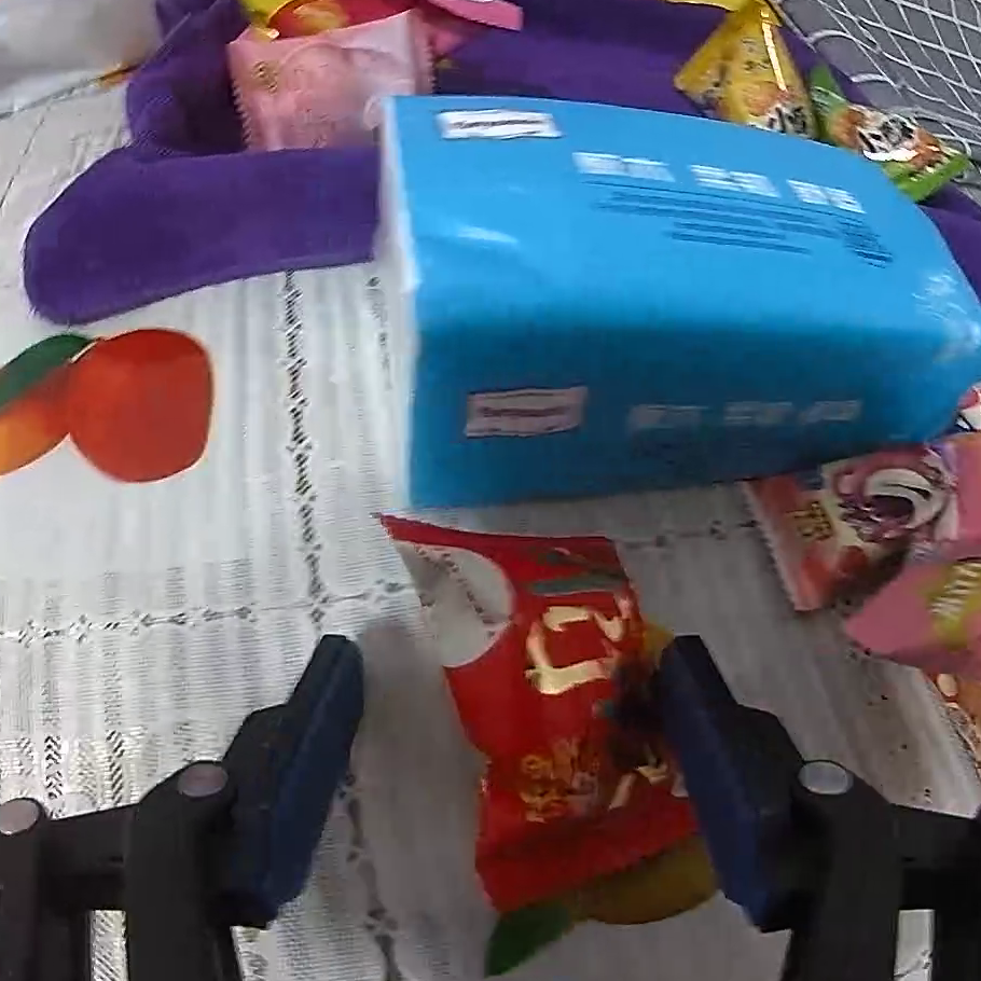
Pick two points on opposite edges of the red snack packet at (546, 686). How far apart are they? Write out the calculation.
True span ~ 3.3 cm
Edges: (457, 711), (646, 659)
Apparent span = sqrt((646 - 457)**2 + (711 - 659)**2) = 196 px
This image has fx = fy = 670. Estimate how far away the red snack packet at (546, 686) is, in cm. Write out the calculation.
Depth = focal length * true span / apparent span = 670 * 3.3 / 196 = 11.3 cm
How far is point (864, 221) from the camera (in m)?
0.14
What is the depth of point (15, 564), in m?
0.12
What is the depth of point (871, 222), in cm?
14.1
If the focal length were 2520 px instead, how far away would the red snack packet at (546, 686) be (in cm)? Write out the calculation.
Depth = focal length * true span / apparent span = 2520 * 3.3 / 196 = 42.4 cm
